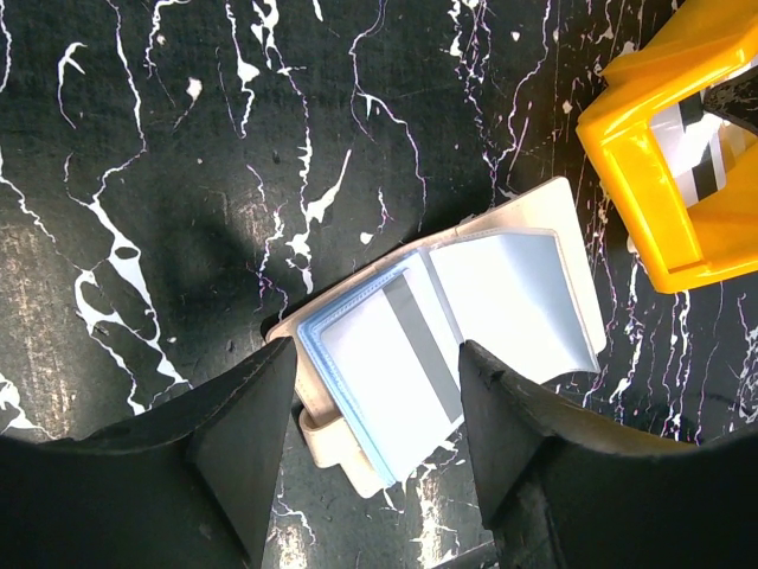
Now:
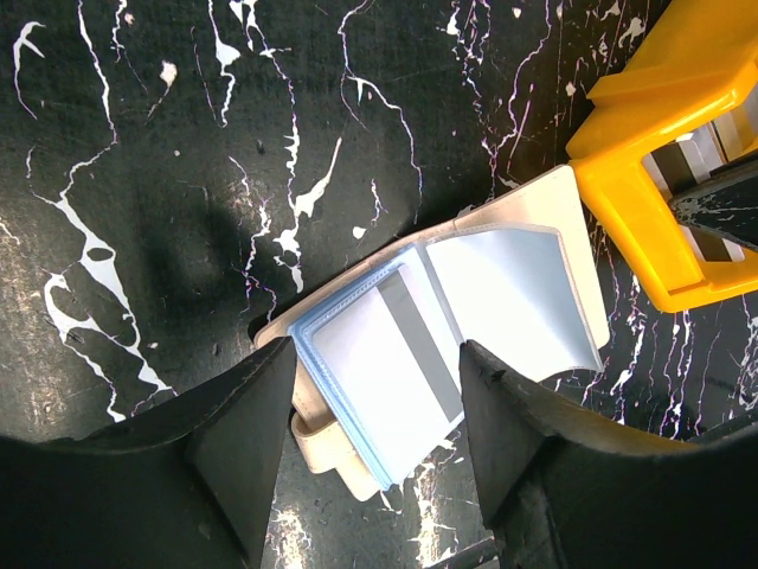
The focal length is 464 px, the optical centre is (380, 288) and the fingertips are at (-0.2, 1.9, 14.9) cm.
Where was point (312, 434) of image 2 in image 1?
[319, 429]
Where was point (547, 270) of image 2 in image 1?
[545, 273]
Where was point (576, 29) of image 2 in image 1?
[571, 51]
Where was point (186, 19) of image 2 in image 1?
[211, 40]
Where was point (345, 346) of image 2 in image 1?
[351, 345]
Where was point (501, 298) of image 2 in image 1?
[501, 300]
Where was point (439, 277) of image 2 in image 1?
[442, 281]
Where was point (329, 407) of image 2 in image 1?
[336, 403]
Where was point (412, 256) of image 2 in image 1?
[416, 261]
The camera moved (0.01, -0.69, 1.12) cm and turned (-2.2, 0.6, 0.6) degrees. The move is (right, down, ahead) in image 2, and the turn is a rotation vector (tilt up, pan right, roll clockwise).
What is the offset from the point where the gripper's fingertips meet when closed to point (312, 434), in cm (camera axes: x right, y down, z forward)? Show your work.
In image 1: (319, 429)
Lens distortion: small
Corrected for the turn = (319, 429) rotated by (2.2, -0.6, -0.6) degrees = (316, 411)
Parallax in y = 411 - 434 = -23 px
Pixels from centre = 411 - 288 = 123 px
Depth = (focal length * move down - pixels from centre * move ahead) / parallax = (464 * (-0.69) - 123 * 1.12) / (-23) = (-320.16 - 137.76) / (-23) = -457.92 / (-23) = 19.9 cm
Right of the camera = (x - centre x) * depth / focal length = (312 - 380) * 19.9 / 464 = -2.9 cm
Down from the camera = (y - centre y) * depth / focal length = (434 - 288) * 19.9 / 464 = 6.3 cm
Offset = (right, down, depth) - fingertips = (-2.9, 6.3, 19.9) - (-0.2, 1.9, 14.9) = (-2.7, 4.4, 5.0) cm
Between the fingers? no
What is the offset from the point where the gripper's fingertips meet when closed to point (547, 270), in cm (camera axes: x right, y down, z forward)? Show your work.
In image 1: (545, 273)
Lens distortion: small, but there's too little parallax to triangulate reliably
Depth by eye ≈ 18.6 cm
Right of the camera = (x - centre x) * depth / focal length = (547 - 380) * 18.6 / 464 = 6.7 cm
Down from the camera = (y - centre y) * depth / focal length = (270 - 288) * 18.6 / 464 = -0.7 cm
Offset = (right, down, depth) - fingertips = (6.7, -0.7, 18.6) - (-0.2, 1.9, 14.9) = (6.9, -2.6, 3.7) cm
Between the fingers? no
